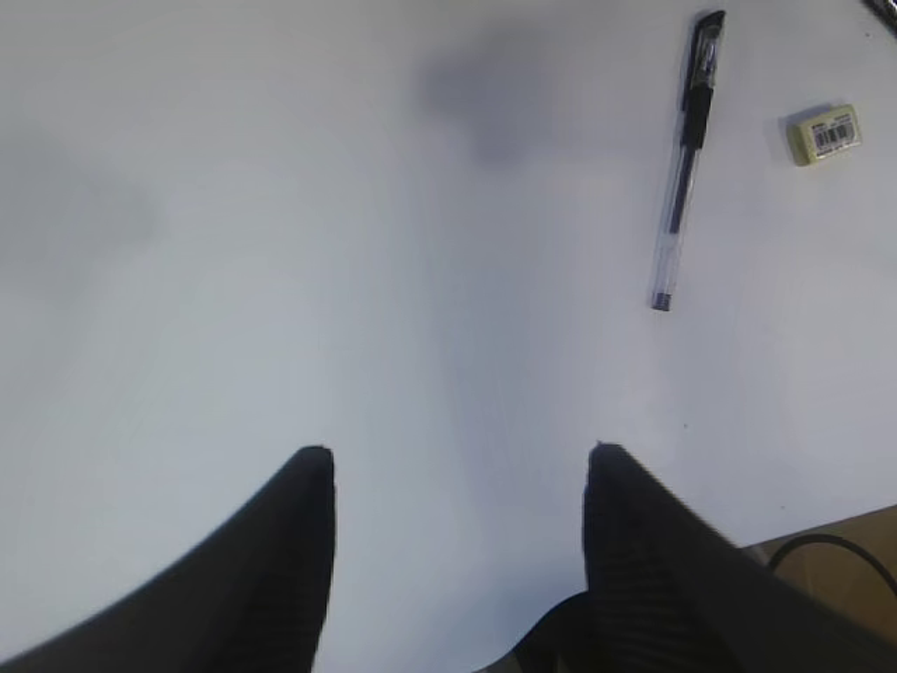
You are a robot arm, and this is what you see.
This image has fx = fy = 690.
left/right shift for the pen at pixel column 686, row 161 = Right: 11.7 cm
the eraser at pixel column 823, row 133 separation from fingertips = 32.8 cm
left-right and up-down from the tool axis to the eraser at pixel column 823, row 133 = Right: 18.8 cm, up: 3.1 cm
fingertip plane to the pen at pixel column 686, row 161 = 25.7 cm
